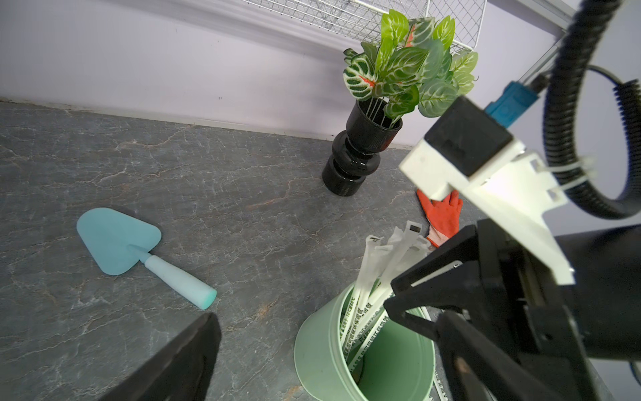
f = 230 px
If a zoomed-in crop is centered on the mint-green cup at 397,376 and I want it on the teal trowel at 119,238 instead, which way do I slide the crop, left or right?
Left.
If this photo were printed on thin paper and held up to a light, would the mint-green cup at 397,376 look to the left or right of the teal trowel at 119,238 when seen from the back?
Left.
